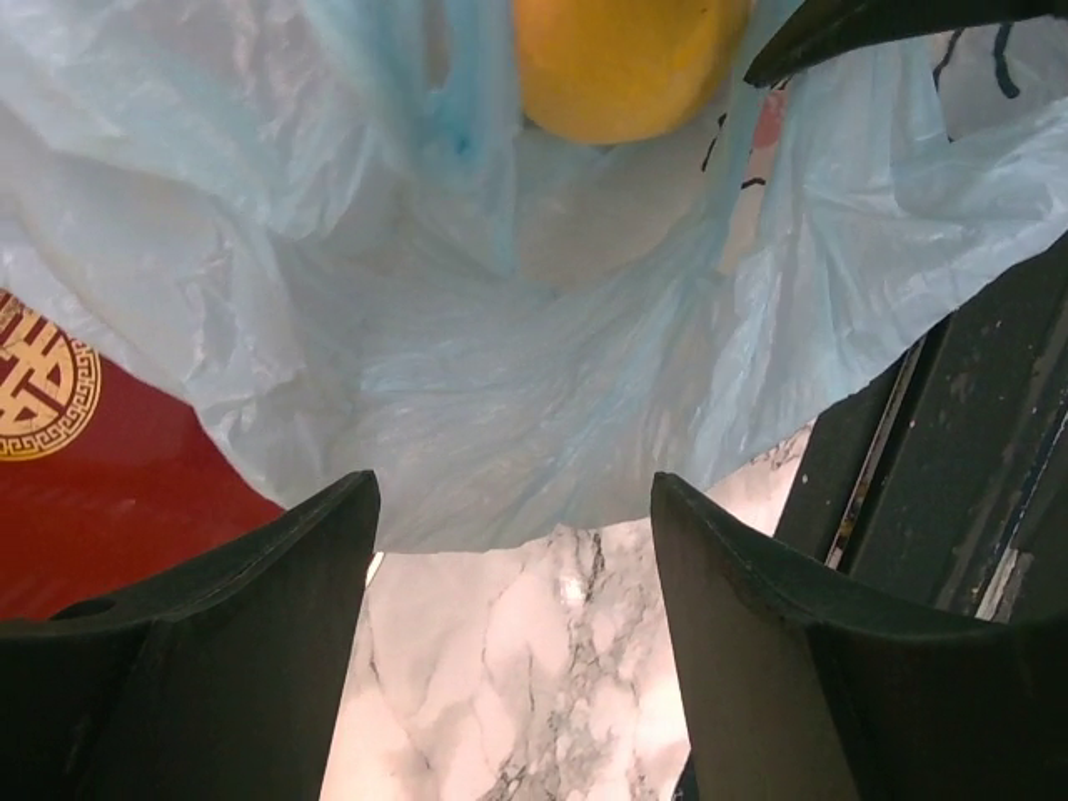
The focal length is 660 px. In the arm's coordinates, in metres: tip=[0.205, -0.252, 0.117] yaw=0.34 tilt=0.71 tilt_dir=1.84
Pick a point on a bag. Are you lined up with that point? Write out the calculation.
Bag: pixel (272, 212)
Where the gripper would land, going straight down: (508, 434)
Gap right in the picture: about -0.071 m
Gap up in the picture: about 0.070 m
Picture right, in the arm's axes = (cos(yaw), sin(yaw)) = (cos(0.34), sin(0.34)) = (0.943, 0.333)
Picture up, in the arm's axes = (-sin(yaw), cos(yaw)) = (-0.333, 0.943)
Move = gap right * picture right + gap up * picture up = -0.071 * (0.943, 0.333) + 0.070 * (-0.333, 0.943) = (-0.090, 0.042) m
New position = tip + move = (0.205, -0.252) + (-0.090, 0.042) = (0.115, -0.210) m
Length of the move = sqrt((-0.090)^2 + 0.042^2) = 0.099 m
Lined up (within 0.02 m)? 0.099 >= 0.02, so no
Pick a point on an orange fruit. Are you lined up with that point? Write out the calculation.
Orange fruit: pixel (613, 70)
Where the gripper would land, going straight down: (508, 434)
Gap right in the picture: about 0.029 m
Gap up in the picture: about 0.102 m
Picture right, in the arm's axes = (cos(yaw), sin(yaw)) = (cos(0.34), sin(0.34)) = (0.943, 0.333)
Picture up, in the arm's axes = (-sin(yaw), cos(yaw)) = (-0.333, 0.943)
Move = gap right * picture right + gap up * picture up = 0.029 * (0.943, 0.333) + 0.102 * (-0.333, 0.943) = (-0.007, 0.106) m
New position = tip + move = (0.205, -0.252) + (-0.007, 0.106) = (0.198, -0.146) m
Length of the move = sqrt((-0.007)^2 + 0.106^2) = 0.106 m
Lined up (within 0.02 m)? 0.106 >= 0.02, so no
